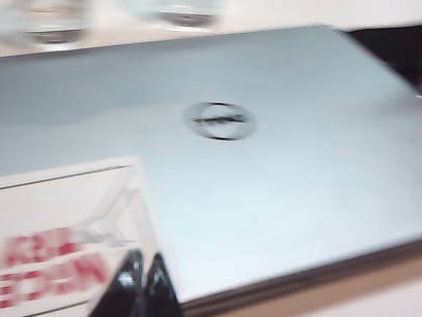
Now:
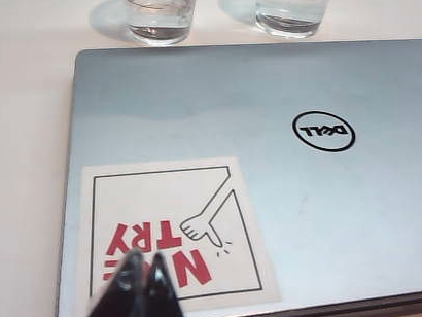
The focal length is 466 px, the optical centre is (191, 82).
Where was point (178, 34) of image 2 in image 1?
[74, 36]
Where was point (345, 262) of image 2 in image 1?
[242, 244]
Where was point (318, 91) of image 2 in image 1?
[215, 82]
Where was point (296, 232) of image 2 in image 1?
[196, 221]
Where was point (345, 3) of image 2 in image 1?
out of view
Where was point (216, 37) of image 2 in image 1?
[116, 37]
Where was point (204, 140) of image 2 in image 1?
[103, 142]
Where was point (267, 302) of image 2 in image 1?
hidden
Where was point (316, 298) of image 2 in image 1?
[215, 282]
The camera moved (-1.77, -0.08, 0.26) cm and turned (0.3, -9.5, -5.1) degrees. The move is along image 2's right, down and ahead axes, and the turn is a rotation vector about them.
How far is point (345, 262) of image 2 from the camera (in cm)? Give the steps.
In image 1: (242, 244)
Lens distortion: small
Without the rotation = (242, 244) rotated by (-0.3, 9.5, 5.1) degrees = (307, 259)
Shift in x = 307 - 345 = -38 px
Pixels from centre = 307 - 191 = 116 px
Depth = (focal length × move right - pixels from centre × move ahead) / shift = (466 × (-1.77) - 116 × 0.26) / (-38) = (-824.82 - 30.16) / (-38) = -854.98 / (-38) = 22.5 cm
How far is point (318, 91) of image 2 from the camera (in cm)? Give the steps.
In image 1: (215, 82)
Lens distortion: small
Without the rotation = (215, 82) rotated by (-0.3, 9.5, 5.1) degrees = (294, 90)
Shift in x = 294 - 318 = -24 px
Pixels from centre = 294 - 191 = 103 px
Depth = (focal length × move right - pixels from centre × move ahead) / shift = (466 × (-1.77) - 103 × 0.26) / (-24) = (-824.82 - 26.78) / (-24) = -851.6 / (-24) = 35.5 cm
